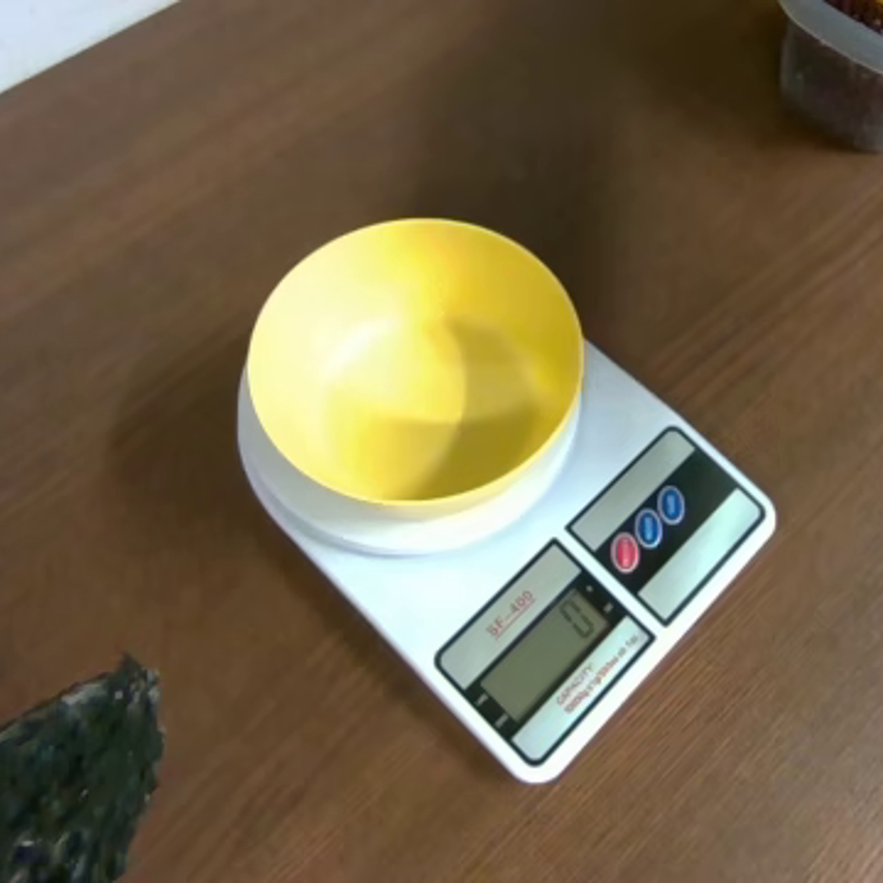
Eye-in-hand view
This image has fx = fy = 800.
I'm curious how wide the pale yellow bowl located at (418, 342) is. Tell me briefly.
I'd estimate 12.1 centimetres.
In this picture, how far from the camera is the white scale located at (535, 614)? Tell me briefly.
Estimated at 30.9 centimetres.
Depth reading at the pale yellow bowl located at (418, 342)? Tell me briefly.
33.5 centimetres, roughly.
